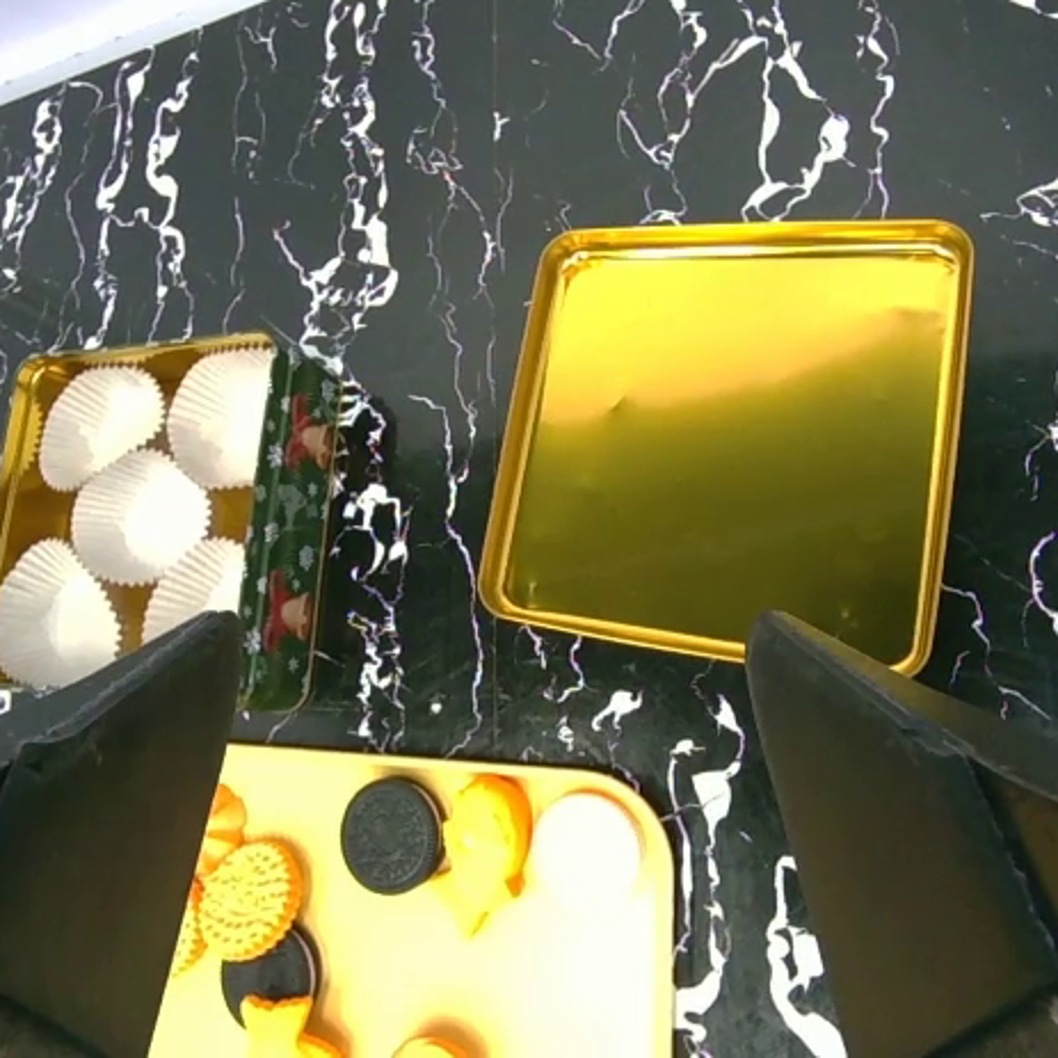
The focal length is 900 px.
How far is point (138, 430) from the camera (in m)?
0.452
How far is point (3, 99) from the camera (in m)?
0.610
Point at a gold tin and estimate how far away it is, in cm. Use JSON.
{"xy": [300, 430], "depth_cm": 40.8}
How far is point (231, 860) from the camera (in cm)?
39.3
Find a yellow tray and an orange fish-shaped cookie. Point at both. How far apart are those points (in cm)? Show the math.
Yellow tray: at (732, 428), depth ≈ 36.0 cm
Orange fish-shaped cookie: at (487, 828), depth ≈ 34.9 cm
Offset across the image ≈ 18.5 cm
Depth offset = 36.0 − 34.9 = 1.1 cm
Straight-line distance = √(offset across the image² + depth offset²) = √(18.5² + 1.1²) = 18.5 cm
